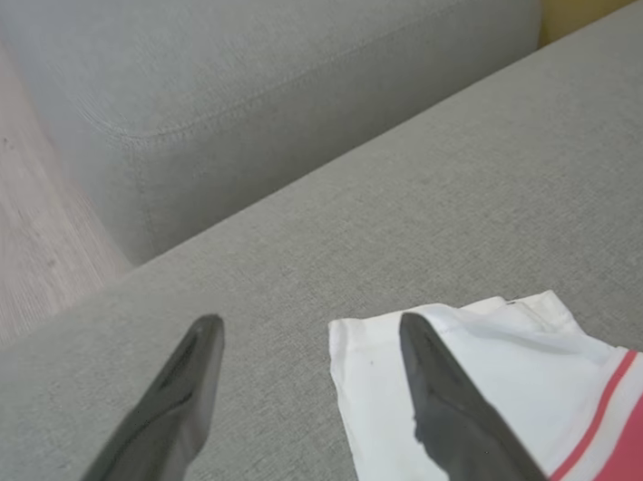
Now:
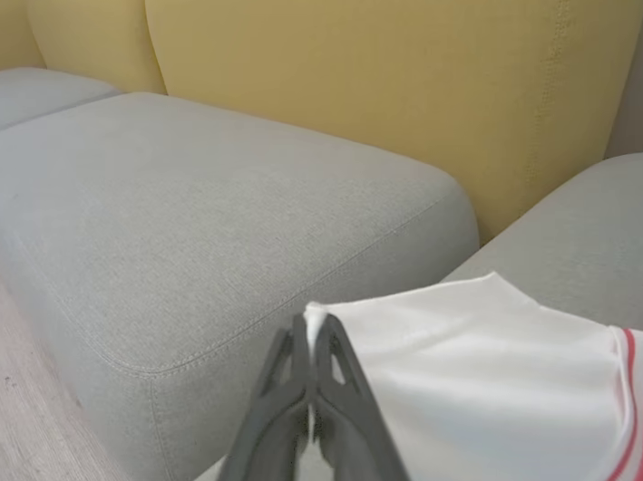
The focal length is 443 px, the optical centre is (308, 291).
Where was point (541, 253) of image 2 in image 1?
[603, 63]
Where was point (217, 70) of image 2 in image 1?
out of view
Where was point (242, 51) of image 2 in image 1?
out of view
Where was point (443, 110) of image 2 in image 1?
out of view
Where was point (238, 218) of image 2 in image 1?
out of view
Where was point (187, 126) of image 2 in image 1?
out of view
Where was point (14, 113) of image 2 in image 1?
out of view
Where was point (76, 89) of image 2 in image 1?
out of view
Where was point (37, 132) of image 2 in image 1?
out of view
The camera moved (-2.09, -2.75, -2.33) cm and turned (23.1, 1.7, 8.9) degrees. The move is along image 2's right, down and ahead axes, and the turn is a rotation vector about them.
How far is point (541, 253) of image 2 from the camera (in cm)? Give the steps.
Match in image 1: (603, 63)
Lens distortion: too large to triangulate
Estimated depth ~ 41.9 cm
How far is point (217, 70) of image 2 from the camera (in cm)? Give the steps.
Match in image 1: out of view, so can't triangulate
Estimated depth ~ 106.6 cm
